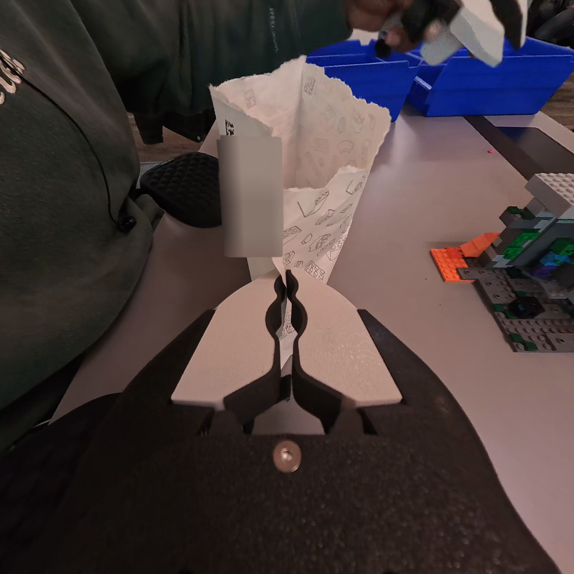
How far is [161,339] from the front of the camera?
0.223 m

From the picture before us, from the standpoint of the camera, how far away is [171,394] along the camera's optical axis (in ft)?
0.214

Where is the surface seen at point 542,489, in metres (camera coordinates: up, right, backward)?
(-0.135, 0.171, -0.161)

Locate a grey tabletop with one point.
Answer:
(435, 192)

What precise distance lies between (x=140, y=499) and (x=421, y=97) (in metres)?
0.759

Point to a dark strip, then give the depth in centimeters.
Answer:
(501, 142), 47.2 centimeters

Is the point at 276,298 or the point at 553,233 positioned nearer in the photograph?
the point at 276,298

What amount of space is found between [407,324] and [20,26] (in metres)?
0.380

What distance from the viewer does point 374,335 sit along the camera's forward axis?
0.275 feet

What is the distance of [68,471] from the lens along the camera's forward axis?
0.150 m

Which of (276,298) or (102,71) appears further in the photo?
(102,71)

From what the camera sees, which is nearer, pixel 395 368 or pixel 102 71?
pixel 395 368

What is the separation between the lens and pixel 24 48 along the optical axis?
170 mm

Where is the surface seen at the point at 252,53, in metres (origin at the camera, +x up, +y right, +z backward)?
(0.297, -0.044, -0.306)

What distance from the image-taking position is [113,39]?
9.69 inches

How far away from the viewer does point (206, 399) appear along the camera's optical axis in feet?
0.210

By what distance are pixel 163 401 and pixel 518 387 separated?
269mm

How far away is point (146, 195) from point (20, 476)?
0.300 metres

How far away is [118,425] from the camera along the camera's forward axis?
58 millimetres
